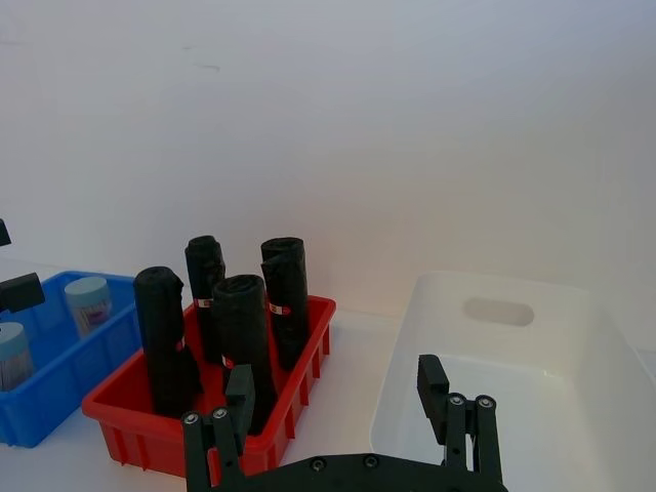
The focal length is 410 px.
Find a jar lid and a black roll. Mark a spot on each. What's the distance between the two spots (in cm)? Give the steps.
Jar lid: at (14, 343), depth ≈ 42.2 cm
Black roll: at (174, 376), depth ≈ 39.7 cm
Offset in the image plane ≈ 18.1 cm
Depth offset = 42.2 − 39.7 = 2.5 cm
Total distance = √(offset in the image plane² + depth offset²) = √(18.1² + 2.5²) = 18.3 cm
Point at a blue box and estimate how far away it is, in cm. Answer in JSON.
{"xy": [72, 364], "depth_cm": 42.1}
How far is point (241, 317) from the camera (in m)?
0.35
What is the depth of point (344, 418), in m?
0.42
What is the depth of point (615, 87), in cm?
42.8
